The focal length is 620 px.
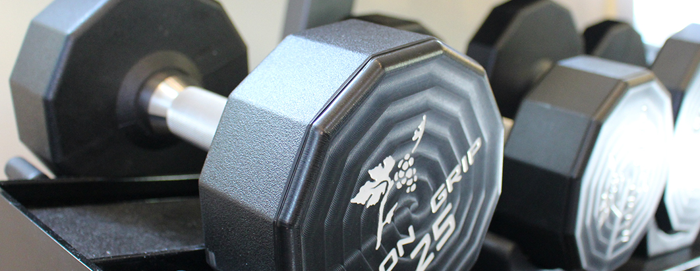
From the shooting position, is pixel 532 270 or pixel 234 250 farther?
pixel 532 270

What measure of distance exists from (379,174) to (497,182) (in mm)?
128

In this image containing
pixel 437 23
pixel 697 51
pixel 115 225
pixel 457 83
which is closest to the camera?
pixel 457 83

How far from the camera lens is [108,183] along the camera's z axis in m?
0.57

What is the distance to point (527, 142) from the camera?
52 centimetres

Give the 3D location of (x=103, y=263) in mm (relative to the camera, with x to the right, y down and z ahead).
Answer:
(-161, 84, 417)

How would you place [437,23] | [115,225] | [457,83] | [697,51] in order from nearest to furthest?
1. [457,83]
2. [115,225]
3. [697,51]
4. [437,23]

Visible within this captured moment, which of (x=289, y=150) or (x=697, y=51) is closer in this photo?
(x=289, y=150)

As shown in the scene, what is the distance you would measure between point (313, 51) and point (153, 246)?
0.70ft

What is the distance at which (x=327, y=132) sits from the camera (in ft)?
1.00

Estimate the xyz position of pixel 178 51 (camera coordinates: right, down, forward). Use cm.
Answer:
(-16, -8, 61)

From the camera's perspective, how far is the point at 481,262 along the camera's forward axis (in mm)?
566

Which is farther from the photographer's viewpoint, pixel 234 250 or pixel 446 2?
pixel 446 2

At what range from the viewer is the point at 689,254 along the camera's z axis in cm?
77

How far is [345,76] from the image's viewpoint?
32cm

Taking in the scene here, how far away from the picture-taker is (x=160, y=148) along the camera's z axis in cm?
63

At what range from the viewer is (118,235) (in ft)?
1.61

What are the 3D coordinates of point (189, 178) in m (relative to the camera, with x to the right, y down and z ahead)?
(-0.16, 0.04, 0.62)

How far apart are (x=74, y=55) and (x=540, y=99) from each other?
40 cm

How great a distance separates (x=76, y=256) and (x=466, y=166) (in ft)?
0.78

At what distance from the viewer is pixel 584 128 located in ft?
1.61

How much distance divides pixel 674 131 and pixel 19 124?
636 mm

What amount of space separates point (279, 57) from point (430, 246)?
15 centimetres
